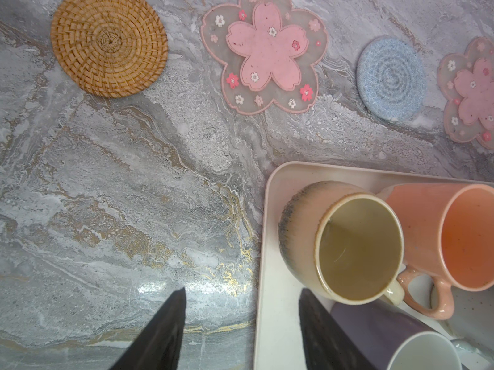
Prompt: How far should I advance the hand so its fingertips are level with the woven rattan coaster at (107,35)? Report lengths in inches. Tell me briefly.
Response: The woven rattan coaster at (107,35): 7.6 in.

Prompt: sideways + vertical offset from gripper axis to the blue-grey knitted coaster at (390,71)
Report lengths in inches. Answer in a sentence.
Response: Go 7.9 in to the right and 3.4 in up.

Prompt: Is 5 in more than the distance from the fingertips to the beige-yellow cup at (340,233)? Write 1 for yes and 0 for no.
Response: 0

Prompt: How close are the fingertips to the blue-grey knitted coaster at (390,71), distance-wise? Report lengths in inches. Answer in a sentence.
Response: The gap is 12.9 in.

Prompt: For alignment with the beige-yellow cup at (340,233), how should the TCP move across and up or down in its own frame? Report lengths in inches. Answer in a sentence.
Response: To line the gripper up with the beige-yellow cup at (340,233) in its own frame, it should move 4.4 in to the right and 2.5 in down.

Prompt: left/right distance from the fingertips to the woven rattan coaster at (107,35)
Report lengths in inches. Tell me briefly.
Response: Looks like 5.3 in to the left.

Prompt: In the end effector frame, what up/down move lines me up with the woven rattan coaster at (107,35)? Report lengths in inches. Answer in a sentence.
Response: I'd say 4.6 in up.

